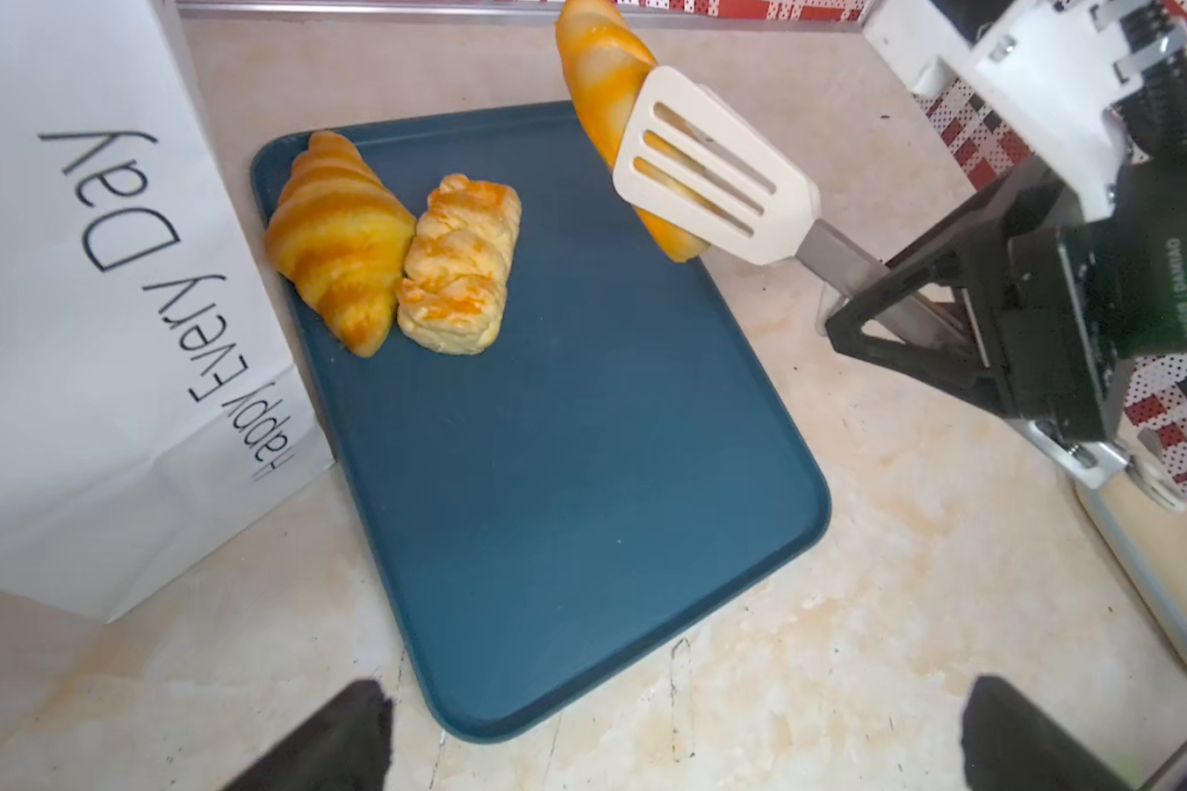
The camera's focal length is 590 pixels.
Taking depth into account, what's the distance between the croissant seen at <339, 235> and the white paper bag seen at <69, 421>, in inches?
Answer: about 7.1 in
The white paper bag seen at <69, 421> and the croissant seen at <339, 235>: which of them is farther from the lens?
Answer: the croissant
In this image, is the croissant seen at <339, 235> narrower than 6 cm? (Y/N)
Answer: N
